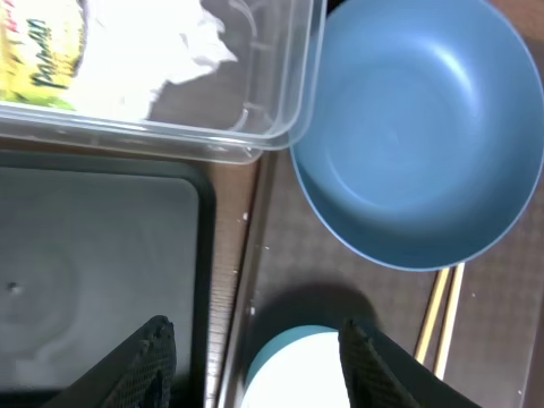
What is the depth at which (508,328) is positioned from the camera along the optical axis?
0.344 metres

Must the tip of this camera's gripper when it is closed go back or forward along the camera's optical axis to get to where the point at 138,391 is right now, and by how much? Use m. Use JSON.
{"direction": "back", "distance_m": 0.026}

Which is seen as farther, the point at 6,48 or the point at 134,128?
the point at 6,48

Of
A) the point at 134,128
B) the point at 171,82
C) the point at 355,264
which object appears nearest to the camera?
the point at 134,128

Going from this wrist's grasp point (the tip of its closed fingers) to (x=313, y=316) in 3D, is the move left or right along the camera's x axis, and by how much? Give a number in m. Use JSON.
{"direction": "right", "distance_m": 0.038}

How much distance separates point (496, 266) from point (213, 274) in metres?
0.253

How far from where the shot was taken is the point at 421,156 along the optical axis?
12.37 inches

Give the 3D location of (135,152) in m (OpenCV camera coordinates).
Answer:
(-0.097, -0.037, 0.257)

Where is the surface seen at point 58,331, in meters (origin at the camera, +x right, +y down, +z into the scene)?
(-0.152, 0.091, 0.252)

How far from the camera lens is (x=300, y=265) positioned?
29.4 cm

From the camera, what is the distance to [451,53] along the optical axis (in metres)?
0.299

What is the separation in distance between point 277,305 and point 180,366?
0.086 m

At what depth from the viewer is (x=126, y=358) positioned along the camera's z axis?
0.068 m

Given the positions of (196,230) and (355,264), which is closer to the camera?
(196,230)

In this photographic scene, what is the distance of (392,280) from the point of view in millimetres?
314

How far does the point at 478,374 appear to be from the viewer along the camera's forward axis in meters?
0.338

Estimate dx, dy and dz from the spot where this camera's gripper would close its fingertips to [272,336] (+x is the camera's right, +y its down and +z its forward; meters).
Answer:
(0.006, 0.070, 0.196)

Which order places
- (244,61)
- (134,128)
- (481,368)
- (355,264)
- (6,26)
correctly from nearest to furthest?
(134,128), (6,26), (244,61), (355,264), (481,368)

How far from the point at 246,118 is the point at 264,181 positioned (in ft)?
0.163

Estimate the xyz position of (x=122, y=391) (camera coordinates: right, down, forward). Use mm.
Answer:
(-25, 32, 61)

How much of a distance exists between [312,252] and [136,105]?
0.169 m

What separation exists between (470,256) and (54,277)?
296mm

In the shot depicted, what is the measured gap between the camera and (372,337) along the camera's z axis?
0.260ft

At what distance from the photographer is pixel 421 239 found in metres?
0.292

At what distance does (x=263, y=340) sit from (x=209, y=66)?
207 millimetres

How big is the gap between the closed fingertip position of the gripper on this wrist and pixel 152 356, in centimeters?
2.7

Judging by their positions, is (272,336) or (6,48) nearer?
(6,48)
